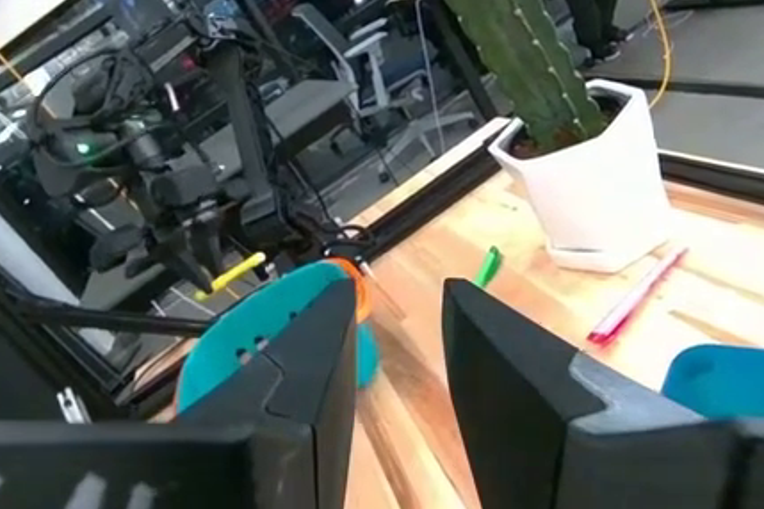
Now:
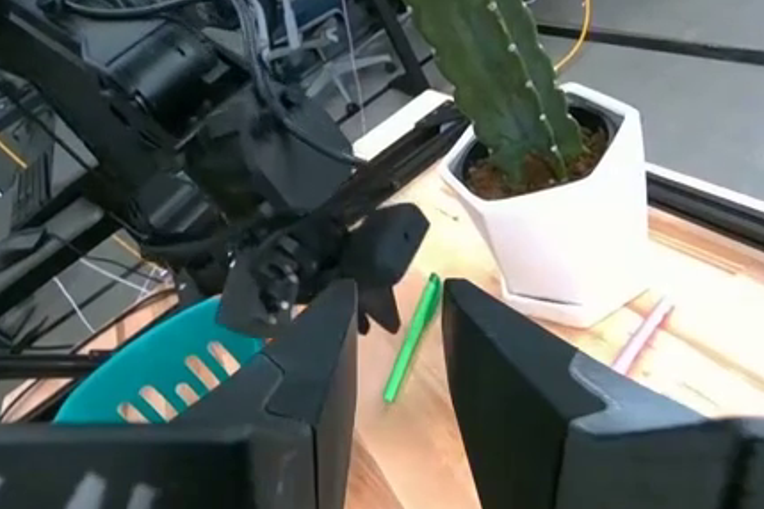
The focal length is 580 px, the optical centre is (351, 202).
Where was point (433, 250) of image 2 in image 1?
[494, 230]
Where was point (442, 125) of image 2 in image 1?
hidden
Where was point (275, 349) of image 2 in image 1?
on the gripper
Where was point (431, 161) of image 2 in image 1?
[496, 168]
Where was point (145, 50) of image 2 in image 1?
moved
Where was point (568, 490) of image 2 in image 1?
on the gripper
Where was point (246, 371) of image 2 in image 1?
on the gripper
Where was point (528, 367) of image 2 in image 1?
on the gripper
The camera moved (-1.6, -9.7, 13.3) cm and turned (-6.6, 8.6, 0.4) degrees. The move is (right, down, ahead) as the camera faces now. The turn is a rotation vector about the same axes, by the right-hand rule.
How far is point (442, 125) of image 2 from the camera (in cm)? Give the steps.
Match in image 1: hidden, so can't triangulate
Estimated depth ~ 76.3 cm
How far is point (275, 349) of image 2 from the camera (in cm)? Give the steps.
Match in image 1: it moves with the camera, so can't triangulate
Estimated depth ~ 7.5 cm
